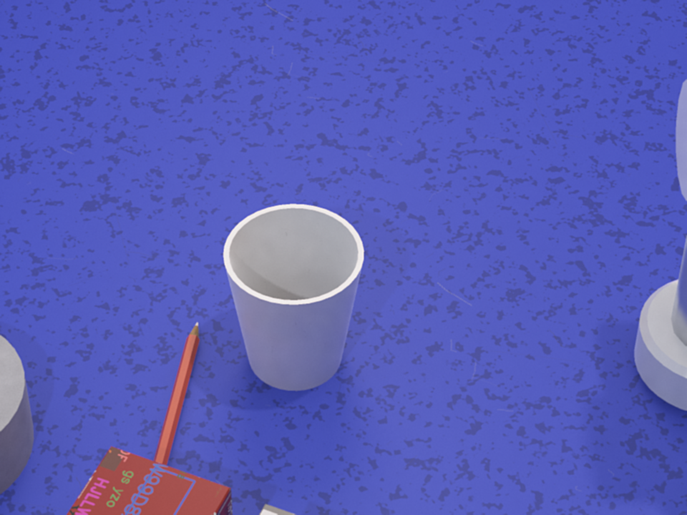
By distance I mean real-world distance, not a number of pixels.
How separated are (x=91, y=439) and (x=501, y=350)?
0.817ft

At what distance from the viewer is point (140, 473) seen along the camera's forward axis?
99.9 centimetres

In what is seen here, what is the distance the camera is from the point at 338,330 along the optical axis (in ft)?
3.642

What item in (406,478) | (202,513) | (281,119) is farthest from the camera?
(281,119)

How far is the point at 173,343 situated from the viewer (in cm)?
116.5

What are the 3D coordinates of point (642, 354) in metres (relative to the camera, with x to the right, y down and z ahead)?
(0.175, 0.057, 1.135)

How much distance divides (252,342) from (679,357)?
245mm

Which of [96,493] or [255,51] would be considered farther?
[255,51]

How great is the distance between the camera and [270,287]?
115.3cm

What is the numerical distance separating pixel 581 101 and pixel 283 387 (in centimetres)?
32.6

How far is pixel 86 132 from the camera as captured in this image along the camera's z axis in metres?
1.296

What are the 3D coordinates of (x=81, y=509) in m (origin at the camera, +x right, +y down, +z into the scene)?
(-0.132, 0.128, 0.983)

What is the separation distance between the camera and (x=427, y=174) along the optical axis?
127.0 centimetres

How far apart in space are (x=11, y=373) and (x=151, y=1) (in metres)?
0.401

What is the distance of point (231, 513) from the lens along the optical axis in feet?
3.308

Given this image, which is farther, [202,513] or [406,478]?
[406,478]

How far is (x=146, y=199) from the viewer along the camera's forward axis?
4.107 feet
